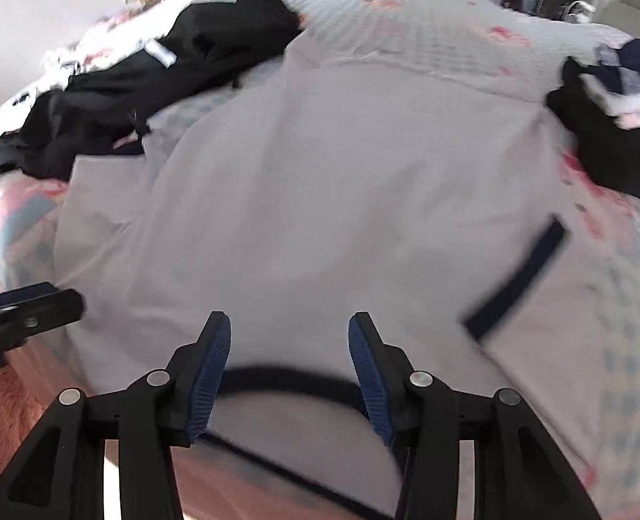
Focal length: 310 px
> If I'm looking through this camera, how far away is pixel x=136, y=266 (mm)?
Roughly 174mm from the viewpoint.
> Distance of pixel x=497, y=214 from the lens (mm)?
The depth is 191mm.
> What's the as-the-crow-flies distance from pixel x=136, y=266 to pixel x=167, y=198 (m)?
Close to 0.055m.
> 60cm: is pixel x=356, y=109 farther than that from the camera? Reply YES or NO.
NO.
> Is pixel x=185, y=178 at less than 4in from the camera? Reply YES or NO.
NO.
